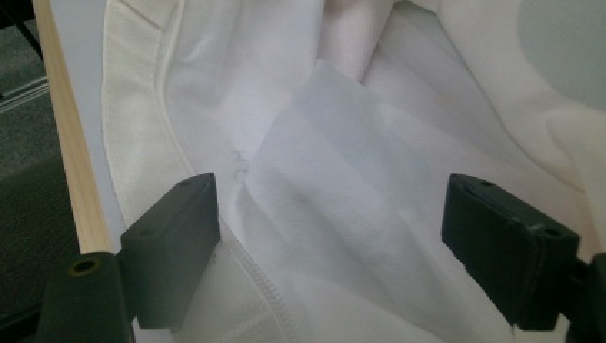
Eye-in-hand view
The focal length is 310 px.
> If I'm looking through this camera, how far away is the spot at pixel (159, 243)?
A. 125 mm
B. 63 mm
B
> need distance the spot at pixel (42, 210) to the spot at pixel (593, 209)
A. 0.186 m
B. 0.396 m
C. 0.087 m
B
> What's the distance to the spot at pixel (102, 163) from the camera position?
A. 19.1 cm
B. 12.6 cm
A
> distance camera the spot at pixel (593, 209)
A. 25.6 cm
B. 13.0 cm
B
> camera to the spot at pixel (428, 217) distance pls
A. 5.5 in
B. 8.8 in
A
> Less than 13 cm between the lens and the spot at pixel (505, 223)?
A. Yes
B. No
A
